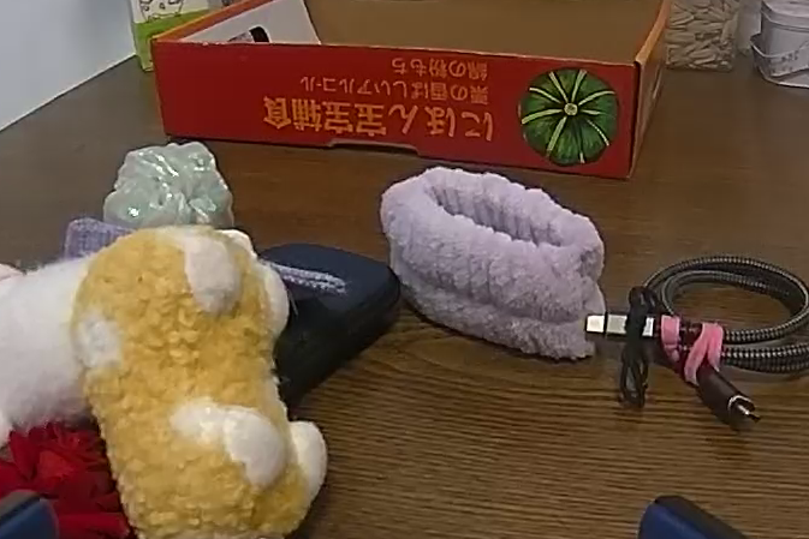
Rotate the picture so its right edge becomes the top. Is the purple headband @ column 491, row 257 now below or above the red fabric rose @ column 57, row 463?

Above

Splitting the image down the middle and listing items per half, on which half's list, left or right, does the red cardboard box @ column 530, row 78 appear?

Right

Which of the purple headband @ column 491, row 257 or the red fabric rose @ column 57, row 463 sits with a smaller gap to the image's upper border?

The purple headband

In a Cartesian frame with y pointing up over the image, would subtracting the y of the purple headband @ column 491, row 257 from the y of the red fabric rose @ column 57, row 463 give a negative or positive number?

Negative

